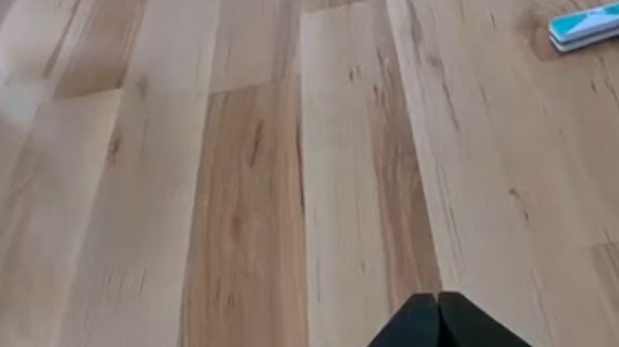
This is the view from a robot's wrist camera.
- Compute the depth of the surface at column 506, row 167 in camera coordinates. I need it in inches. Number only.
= 7.9
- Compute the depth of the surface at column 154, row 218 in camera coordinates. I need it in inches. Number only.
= 9.1
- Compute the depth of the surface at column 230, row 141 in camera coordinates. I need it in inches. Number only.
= 9.8
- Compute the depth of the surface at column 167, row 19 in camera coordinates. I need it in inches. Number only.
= 12.9
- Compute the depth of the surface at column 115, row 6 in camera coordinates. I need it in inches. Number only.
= 13.8
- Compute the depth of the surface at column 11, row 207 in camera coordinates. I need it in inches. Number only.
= 10.1
